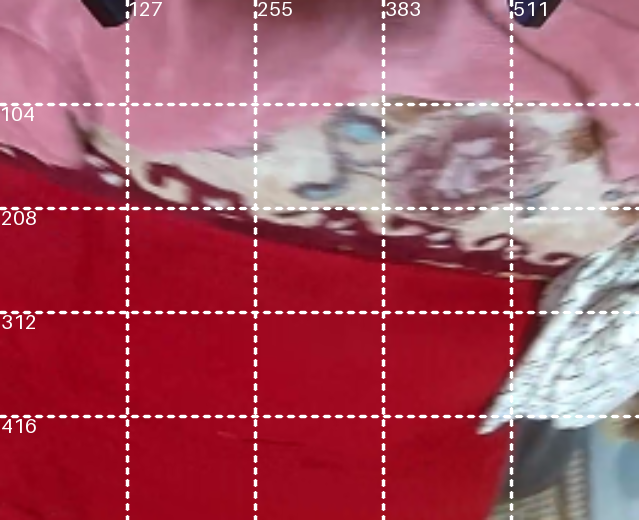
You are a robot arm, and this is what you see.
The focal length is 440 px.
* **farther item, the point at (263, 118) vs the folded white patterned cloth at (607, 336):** The folded white patterned cloth at (607, 336)
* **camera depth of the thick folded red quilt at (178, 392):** 45.4 centimeters
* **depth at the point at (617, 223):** 39.5 centimeters
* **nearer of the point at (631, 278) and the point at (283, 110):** The point at (283, 110)
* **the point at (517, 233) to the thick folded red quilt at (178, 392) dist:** 39.4 centimeters
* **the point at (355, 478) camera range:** 53.9 centimeters
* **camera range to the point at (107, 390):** 43.2 centimeters
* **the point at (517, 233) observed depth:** 41.8 centimeters
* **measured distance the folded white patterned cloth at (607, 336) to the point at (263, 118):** 48.8 centimeters
